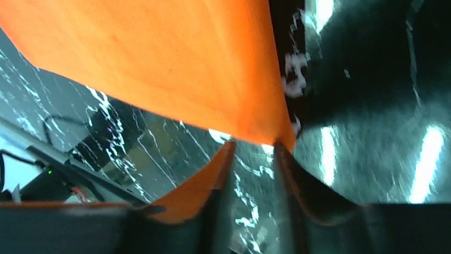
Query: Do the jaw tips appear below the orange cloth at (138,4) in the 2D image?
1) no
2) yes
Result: 2) yes
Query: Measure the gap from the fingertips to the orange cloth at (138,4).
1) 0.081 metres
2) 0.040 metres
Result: 1) 0.081 metres
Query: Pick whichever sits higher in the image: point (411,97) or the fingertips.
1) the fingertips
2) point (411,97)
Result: 2) point (411,97)
